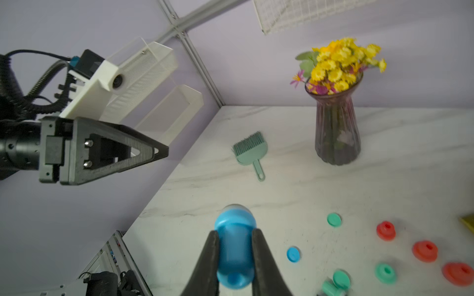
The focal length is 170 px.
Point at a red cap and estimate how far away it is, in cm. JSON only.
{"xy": [385, 228], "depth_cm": 29.0}
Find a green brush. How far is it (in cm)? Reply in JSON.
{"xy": [250, 149], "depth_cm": 60.0}
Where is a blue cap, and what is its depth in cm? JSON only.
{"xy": [293, 252], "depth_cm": 35.8}
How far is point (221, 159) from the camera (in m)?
0.651
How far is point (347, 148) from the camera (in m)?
0.384
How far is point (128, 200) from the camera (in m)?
0.684
